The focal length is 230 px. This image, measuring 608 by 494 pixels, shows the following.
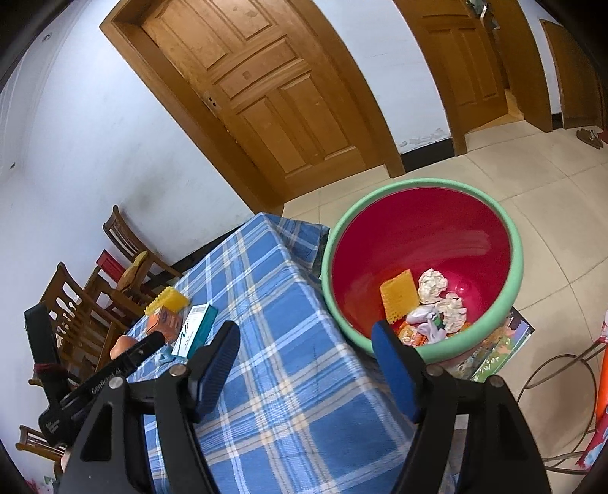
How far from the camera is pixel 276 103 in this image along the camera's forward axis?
3.785ft

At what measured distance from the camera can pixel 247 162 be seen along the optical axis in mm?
1412

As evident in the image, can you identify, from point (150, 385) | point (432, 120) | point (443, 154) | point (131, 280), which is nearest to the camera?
point (150, 385)

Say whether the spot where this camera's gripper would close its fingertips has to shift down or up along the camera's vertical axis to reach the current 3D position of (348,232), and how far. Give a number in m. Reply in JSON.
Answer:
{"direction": "up", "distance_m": 0.081}

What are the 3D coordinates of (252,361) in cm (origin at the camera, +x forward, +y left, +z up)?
(23.2, 5.6, -10.5)

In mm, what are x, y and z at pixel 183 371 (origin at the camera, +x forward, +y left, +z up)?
(72, 45, -40)

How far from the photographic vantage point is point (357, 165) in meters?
1.42

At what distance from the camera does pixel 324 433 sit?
147 mm

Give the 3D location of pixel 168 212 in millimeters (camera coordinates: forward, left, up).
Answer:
(1510, 1015, 384)

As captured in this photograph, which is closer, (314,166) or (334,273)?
(334,273)

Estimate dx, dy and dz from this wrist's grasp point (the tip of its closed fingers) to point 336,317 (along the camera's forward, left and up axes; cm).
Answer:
(11.9, -3.4, -2.2)

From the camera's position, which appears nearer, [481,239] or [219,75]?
[481,239]

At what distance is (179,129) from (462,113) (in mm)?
1788

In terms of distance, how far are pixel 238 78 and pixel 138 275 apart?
5.087 feet

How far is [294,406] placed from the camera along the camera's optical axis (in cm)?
17.5

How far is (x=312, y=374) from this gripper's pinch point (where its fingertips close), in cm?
8.5

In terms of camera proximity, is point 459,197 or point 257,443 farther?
point 459,197

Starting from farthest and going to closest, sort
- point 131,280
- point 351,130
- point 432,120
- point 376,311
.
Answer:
point 131,280
point 351,130
point 432,120
point 376,311

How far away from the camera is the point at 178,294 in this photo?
366mm

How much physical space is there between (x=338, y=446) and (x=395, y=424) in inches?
1.79

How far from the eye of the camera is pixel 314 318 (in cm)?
22.8

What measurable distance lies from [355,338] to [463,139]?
4.579 ft

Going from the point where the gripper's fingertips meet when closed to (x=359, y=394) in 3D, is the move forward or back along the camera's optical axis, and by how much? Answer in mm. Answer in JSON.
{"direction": "forward", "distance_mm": 27}

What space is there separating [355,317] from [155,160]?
5.105 feet

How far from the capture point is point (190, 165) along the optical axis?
1.24 meters

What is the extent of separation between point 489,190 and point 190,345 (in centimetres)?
124.6

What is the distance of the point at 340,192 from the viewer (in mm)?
1416
